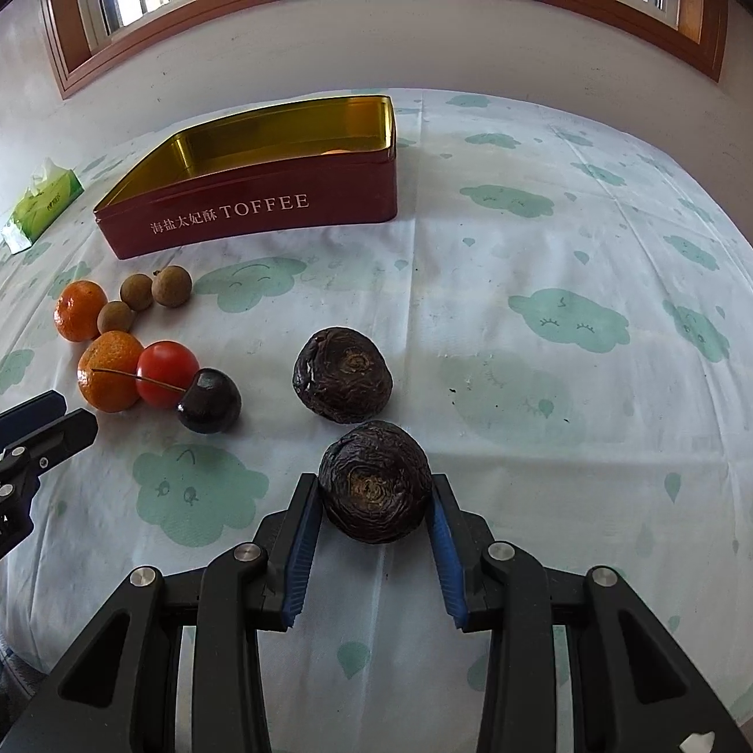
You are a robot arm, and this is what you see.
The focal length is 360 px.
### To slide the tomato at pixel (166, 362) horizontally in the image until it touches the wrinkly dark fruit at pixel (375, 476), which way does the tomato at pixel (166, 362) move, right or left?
Right

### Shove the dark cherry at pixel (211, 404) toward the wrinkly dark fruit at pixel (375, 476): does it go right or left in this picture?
Right

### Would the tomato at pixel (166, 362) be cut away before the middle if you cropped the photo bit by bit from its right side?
No

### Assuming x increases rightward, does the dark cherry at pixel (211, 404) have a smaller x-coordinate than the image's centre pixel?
Yes

